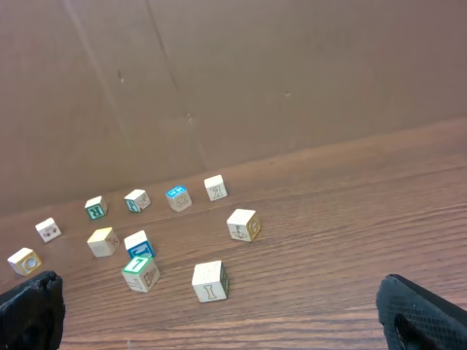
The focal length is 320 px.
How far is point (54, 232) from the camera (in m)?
0.579
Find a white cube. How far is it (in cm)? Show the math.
Location: (209, 278)
Edges: (206, 262), (213, 301)
Span in the image = sqrt((213 - 206)**2 + (301 - 262)**2) = 40 px
Physical span ~ 4.0 cm
Distance = focal length * physical span / span in the image = 320 * 4.0 / 40 = 32.0 cm
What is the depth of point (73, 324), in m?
0.367
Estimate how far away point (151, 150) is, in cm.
66.1
